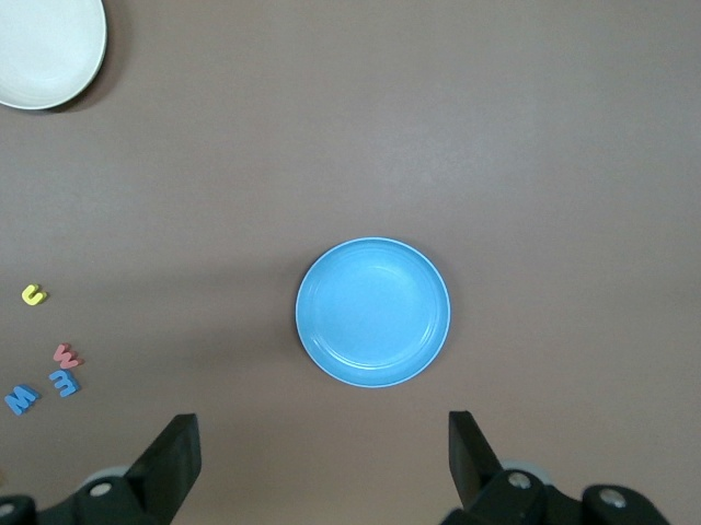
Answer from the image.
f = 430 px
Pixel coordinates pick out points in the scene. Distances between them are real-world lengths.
- How distant is the point at [241, 108] from the point at [107, 56]?
- ~18.0 centimetres
- From this vantage point, how far off is the point at [217, 289]?
- ~56.7 centimetres
- How far is the point at [500, 264] away from the point at [217, 289]?
- ~37.6 centimetres
- How far does the point at [418, 173] sit from the point at [188, 433]?
- ~45.9 centimetres
- Is the point at [107, 56] further away from the camera than the point at [188, 433]? (yes/no)
- Yes
- What distance is the point at [500, 264] from the camera at?
- ~55.5 centimetres
